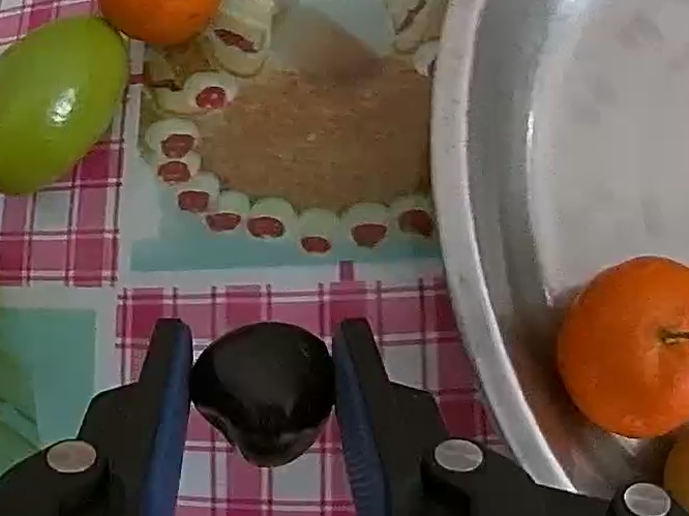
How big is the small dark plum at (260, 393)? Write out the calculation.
Actual size ≈ 2.5 cm
Endpoints: (222, 432), (317, 337)
Apparent size = √((317 - 222)² + (432 - 337)²) = 134 px
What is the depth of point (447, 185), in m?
0.12
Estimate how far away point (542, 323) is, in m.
0.13
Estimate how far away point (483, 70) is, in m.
0.13
